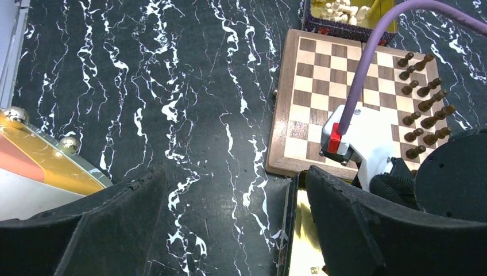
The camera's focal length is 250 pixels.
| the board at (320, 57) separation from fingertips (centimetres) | 38.1 |
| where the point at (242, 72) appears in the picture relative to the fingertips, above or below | above |
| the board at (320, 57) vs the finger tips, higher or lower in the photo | higher |
